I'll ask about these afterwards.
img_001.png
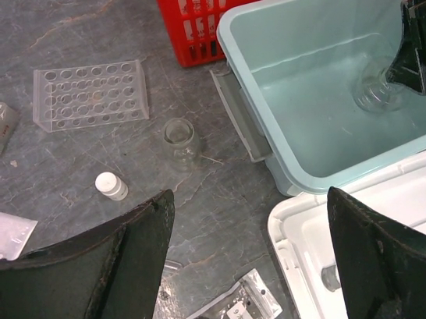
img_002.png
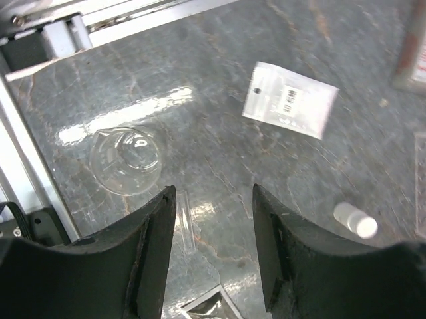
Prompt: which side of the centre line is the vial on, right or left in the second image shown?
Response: right

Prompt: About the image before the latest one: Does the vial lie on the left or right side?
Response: left

